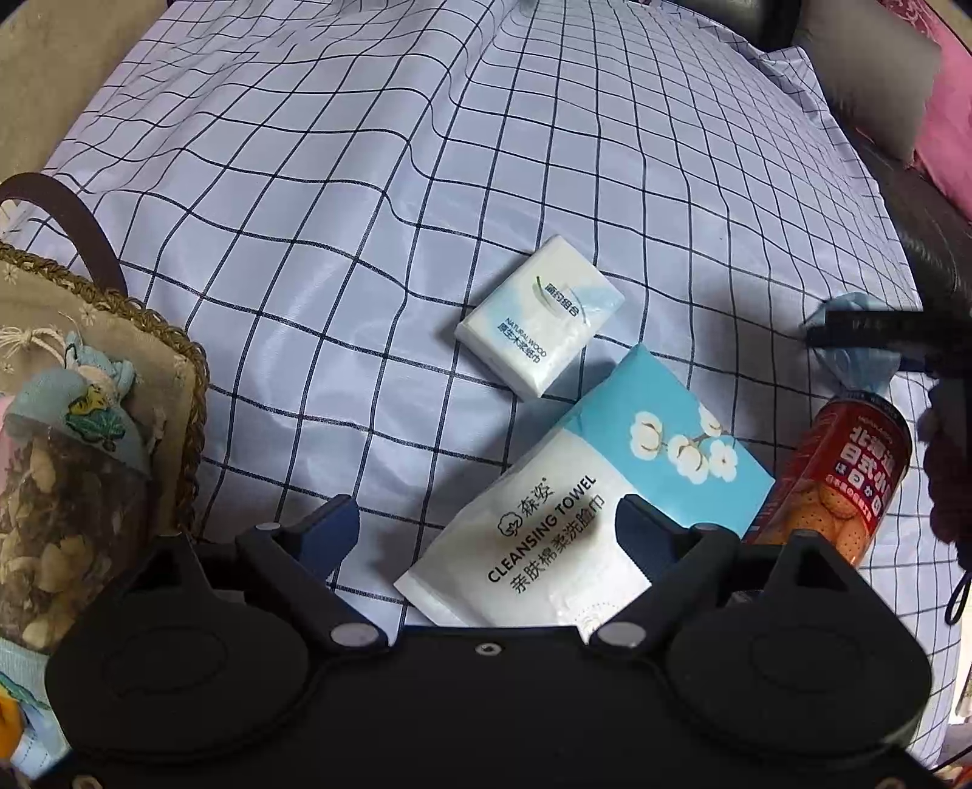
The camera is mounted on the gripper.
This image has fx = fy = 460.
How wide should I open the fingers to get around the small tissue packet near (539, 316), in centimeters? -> 5.0 centimeters
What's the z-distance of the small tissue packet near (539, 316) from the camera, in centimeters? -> 21.3 centimeters
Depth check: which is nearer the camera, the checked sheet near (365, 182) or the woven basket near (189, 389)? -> the woven basket
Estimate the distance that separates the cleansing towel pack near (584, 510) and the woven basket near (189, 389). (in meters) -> 0.147 meters
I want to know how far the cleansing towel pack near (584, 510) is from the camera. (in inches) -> 6.5 inches
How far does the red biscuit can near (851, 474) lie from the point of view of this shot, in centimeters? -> 17.3 centimeters
